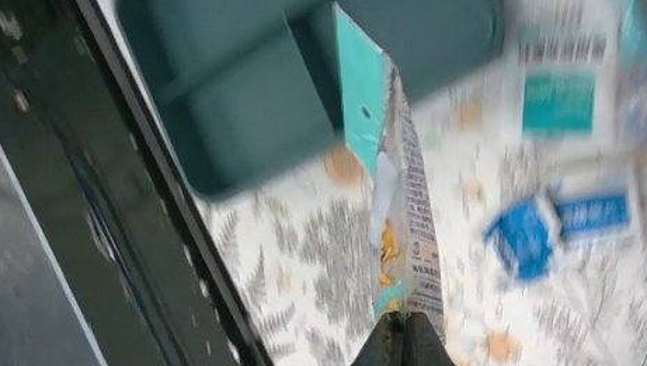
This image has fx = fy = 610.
### What's the distance to the thin white-and-teal packet at (404, 187) from the camera position (centimetres)? Leave out the unit.
14.4

### What's the camera's distance to the surface at (184, 65) (centimetres)? Leave out the unit.
42.1

### How distant is the thin white-and-teal packet at (404, 187) from the surface at (447, 159) (centimetres)? Leave out the unit.
20.2

### What's the distance to the surface at (204, 233) from the camera position (centimetres)? Leave out the unit.
43.4

### At what distance from the camera does the surface at (278, 204) appear (centimetres)? Leave out the unit.
39.7

### I need to know: is the surface at (170, 309) nearer the camera than the surface at (331, 4) is? Yes or no?
No

### Estimate the distance between the camera and the surface at (41, 77). [centimetres] Leave out the unit.
48.6

### What's the distance from my viewpoint to the surface at (447, 159) (centimetres)? Leave out the unit.
33.9

